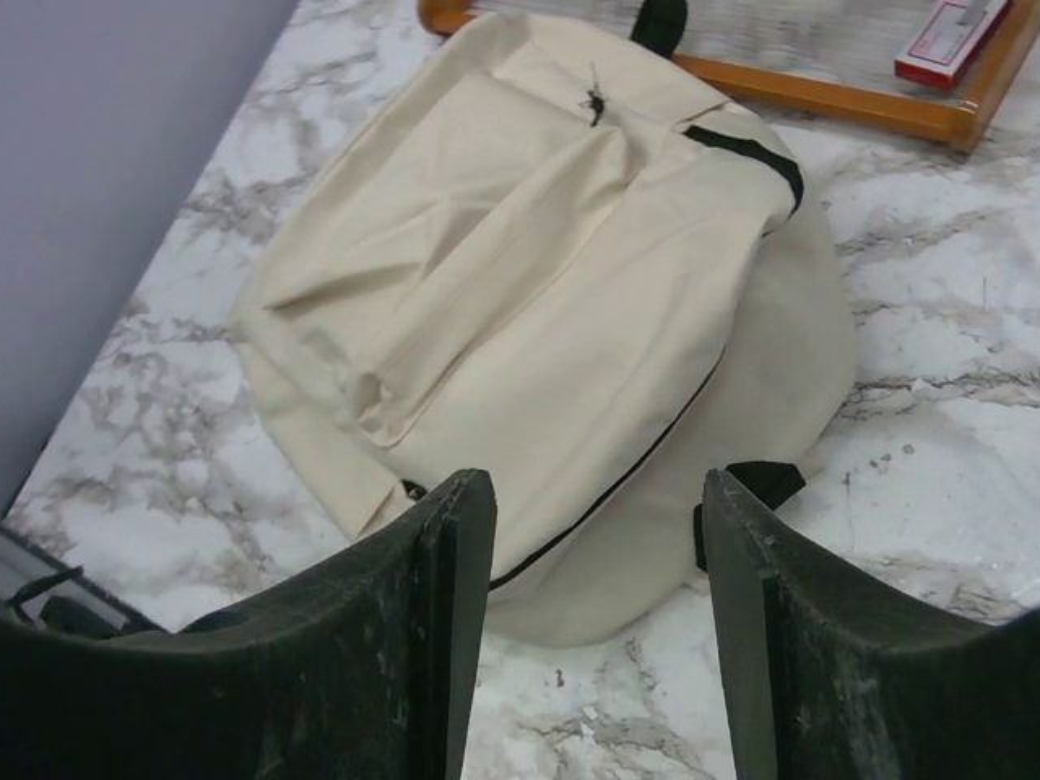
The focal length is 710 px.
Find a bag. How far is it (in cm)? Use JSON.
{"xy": [543, 307], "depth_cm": 38.1}
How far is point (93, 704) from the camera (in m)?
0.041
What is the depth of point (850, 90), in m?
0.441
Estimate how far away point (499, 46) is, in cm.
50.3
